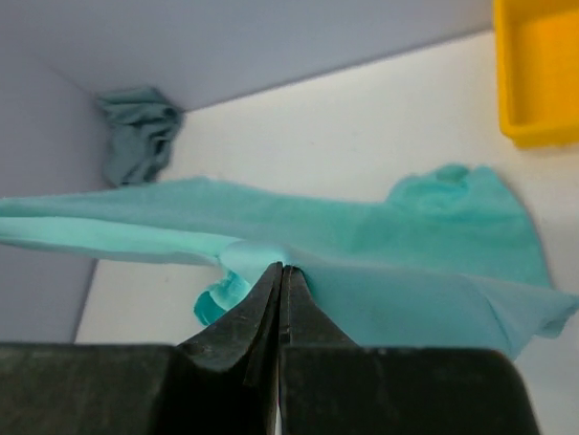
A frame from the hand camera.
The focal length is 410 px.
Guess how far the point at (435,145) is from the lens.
60 cm.
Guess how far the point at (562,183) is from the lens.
50 cm.
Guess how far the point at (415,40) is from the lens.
68 cm.
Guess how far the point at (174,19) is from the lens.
70 cm.
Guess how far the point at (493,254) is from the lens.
50 cm.
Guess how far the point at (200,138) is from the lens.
88 cm.
